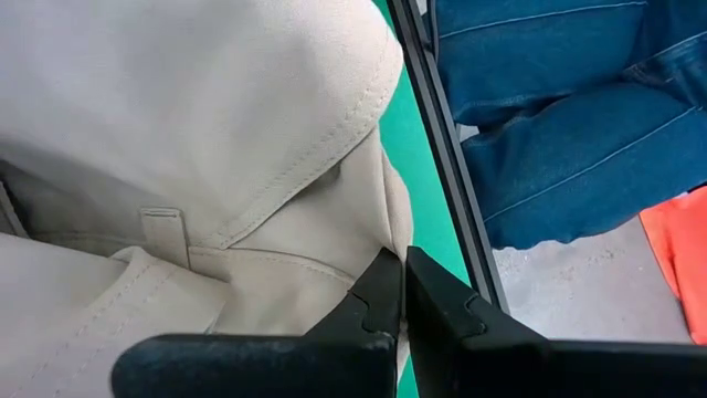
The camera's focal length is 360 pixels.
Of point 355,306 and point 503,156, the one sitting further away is point 503,156.
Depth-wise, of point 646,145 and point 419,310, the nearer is point 419,310.
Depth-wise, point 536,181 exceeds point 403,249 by 48 centimeters.
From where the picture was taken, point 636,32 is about 57 centimeters away.
